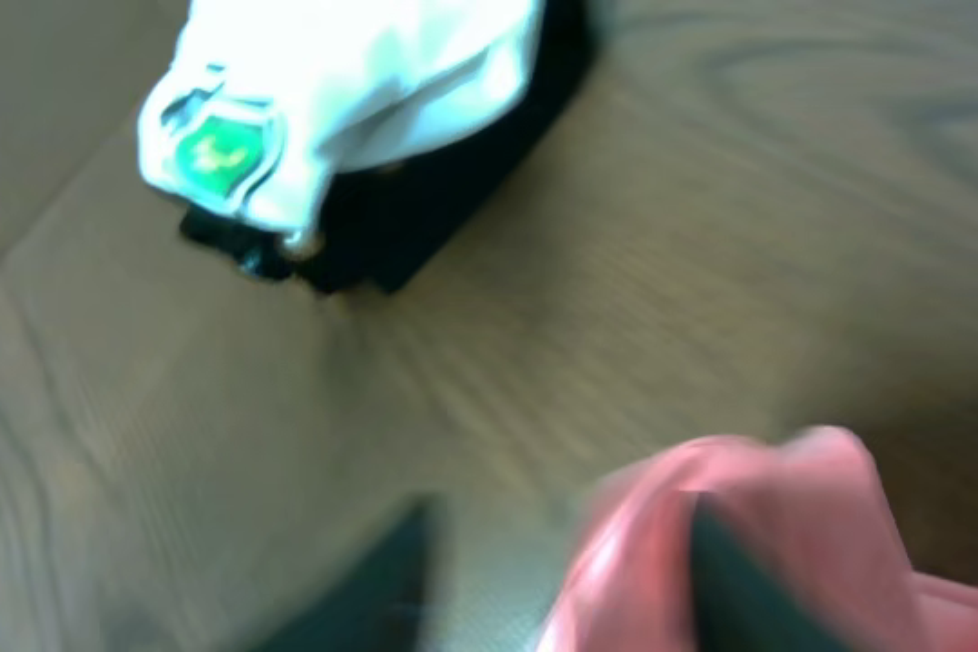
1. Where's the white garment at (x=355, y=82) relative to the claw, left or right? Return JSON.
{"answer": "left"}
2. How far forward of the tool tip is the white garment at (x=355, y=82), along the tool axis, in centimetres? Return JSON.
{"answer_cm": 25.8}
